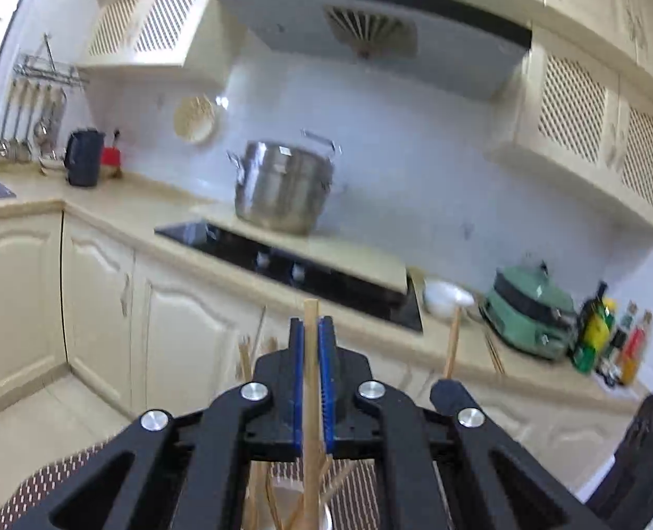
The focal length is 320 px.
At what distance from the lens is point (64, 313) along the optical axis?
0.937m

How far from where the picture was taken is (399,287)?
77.7 centimetres

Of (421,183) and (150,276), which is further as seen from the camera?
(421,183)

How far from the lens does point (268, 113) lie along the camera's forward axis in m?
1.187

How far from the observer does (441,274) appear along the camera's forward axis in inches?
46.76

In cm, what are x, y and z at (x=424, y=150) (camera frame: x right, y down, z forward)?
(37.1, -42.1, 110.0)

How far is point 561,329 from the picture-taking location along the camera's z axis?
68.6 centimetres

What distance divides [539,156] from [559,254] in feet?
1.760

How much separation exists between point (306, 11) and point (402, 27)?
0.958ft

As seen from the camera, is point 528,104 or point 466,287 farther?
point 466,287

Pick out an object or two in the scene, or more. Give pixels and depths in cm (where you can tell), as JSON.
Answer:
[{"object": "green appliance", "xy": [531, 313], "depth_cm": 73.5}, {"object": "chopstick", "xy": [311, 472]}, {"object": "hob", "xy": [294, 264], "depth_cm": 83.0}, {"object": "steel pot", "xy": [284, 191], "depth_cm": 88.0}]

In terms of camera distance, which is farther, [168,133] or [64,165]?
[168,133]

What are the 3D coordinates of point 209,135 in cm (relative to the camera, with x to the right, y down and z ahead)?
(-49.4, -54.9, 121.7)

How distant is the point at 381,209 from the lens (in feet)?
3.881

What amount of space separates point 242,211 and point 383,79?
0.740 meters

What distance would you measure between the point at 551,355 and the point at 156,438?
3.169 ft

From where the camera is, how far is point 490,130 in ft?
3.130

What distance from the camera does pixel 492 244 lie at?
3.679 feet
